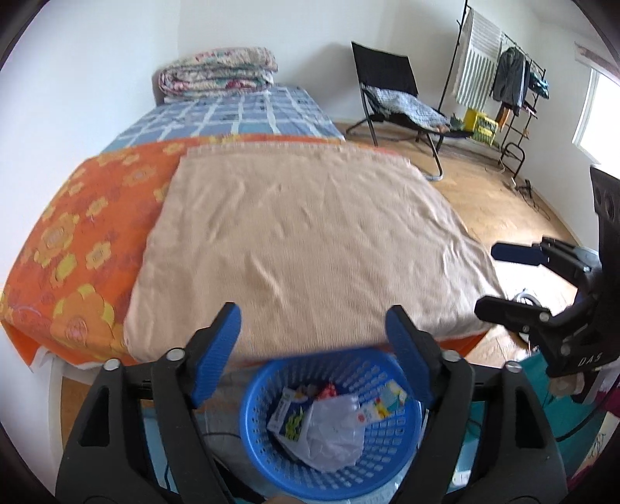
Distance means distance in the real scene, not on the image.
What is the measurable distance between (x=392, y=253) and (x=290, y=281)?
18.2cm

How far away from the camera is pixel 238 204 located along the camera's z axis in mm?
415

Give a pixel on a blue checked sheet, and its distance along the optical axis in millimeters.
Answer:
[240,110], 968 millimeters

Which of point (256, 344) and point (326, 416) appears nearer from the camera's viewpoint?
point (256, 344)

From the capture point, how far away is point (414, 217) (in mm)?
481

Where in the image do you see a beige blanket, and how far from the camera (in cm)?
[310,240], 38.1 cm

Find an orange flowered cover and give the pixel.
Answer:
[78,240]

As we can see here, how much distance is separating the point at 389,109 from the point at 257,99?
0.764m

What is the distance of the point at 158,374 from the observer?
0.200ft

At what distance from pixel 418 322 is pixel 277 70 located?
1.517m

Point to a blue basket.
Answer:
(403, 449)

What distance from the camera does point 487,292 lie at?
1.224 ft

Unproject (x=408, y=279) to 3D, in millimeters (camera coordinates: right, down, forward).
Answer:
(156, 56, 359)

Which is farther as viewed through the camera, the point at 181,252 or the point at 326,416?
the point at 326,416

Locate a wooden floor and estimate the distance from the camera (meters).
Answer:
(500, 202), 1.434 meters

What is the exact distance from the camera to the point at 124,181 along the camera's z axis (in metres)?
0.458

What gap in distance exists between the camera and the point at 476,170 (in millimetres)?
1789

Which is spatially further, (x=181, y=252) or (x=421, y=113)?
(x=421, y=113)

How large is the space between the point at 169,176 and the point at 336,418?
0.642 metres

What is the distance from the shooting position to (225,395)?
0.452 m

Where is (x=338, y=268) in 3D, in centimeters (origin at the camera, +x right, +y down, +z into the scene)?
(4.0, 3.5, 35.2)

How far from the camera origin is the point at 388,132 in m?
1.932

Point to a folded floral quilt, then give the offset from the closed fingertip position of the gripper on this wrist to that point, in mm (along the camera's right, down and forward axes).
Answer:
(218,71), offset (-555, -1076, 952)
